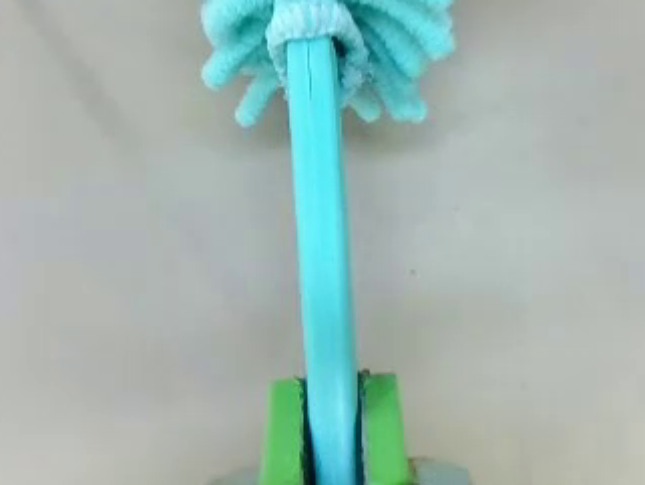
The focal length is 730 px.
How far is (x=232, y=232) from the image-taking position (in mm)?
248

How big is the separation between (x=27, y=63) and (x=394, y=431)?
21.4 centimetres

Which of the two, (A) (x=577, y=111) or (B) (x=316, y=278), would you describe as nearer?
(B) (x=316, y=278)

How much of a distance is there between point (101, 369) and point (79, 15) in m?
0.135

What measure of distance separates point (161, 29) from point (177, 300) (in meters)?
0.100

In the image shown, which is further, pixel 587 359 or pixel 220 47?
pixel 587 359

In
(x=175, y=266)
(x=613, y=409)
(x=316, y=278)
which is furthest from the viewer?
(x=175, y=266)

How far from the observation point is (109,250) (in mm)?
253

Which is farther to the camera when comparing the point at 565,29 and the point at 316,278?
the point at 565,29

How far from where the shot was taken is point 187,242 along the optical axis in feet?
0.819

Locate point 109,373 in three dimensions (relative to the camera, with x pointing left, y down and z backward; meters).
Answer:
(0.075, 0.047, -0.249)

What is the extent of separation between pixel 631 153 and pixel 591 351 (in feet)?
0.223

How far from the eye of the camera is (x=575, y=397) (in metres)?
0.230

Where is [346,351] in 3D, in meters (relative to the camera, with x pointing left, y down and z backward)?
(-0.005, 0.020, -0.135)

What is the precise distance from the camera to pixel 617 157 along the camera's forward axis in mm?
234

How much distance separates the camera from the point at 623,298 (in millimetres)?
230

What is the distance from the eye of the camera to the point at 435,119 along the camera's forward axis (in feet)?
0.797

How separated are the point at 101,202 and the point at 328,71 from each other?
5.63 inches

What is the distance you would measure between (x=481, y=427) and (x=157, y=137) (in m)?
0.150

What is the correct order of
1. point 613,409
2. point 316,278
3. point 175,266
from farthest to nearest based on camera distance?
1. point 175,266
2. point 613,409
3. point 316,278

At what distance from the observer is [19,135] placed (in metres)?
0.261

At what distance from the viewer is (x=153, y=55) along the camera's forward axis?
25.7 centimetres

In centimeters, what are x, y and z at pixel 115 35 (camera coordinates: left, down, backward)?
(7.8, -7.8, -26.0)
